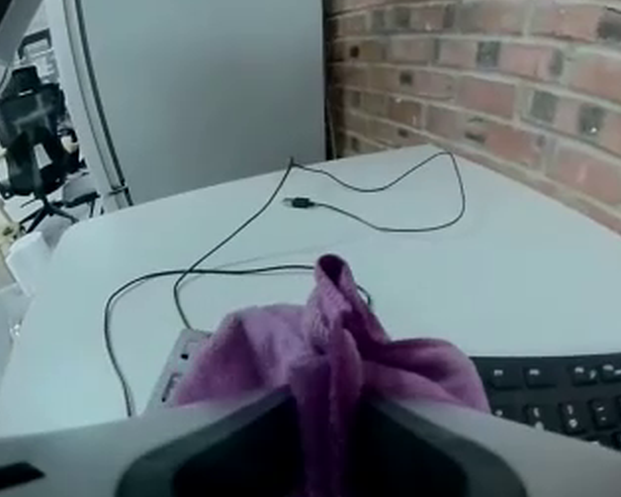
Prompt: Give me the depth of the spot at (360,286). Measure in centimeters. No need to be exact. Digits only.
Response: 23

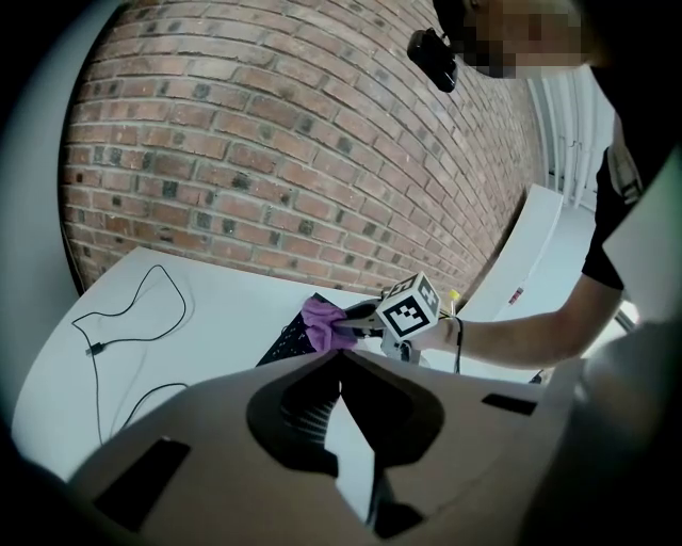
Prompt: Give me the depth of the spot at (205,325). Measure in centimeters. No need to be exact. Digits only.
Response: 23

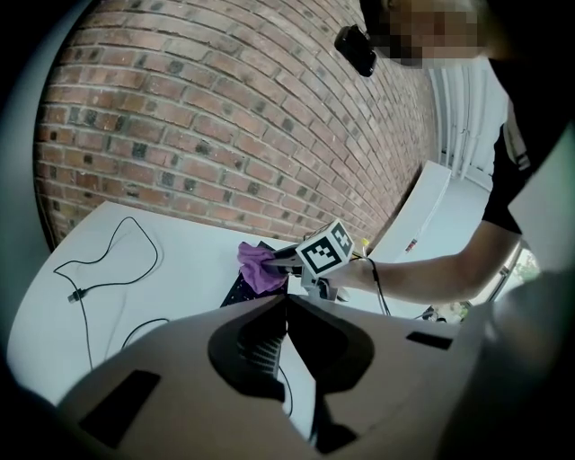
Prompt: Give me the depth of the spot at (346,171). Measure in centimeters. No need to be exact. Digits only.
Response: 59

